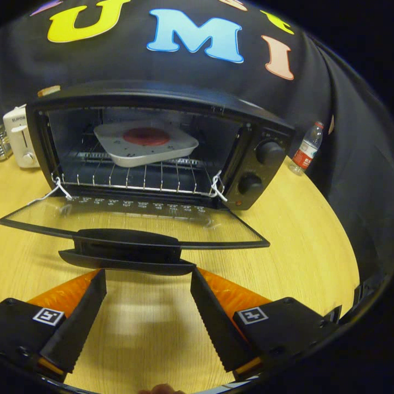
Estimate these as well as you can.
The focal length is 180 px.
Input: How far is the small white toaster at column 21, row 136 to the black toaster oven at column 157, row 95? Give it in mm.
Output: The distance is about 317 mm.
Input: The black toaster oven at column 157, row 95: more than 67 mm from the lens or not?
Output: Yes
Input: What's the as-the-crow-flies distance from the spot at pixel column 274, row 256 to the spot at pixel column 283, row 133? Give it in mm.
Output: About 211 mm, straight-line.
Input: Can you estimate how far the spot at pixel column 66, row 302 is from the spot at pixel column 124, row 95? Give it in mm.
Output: Estimated: 194 mm.
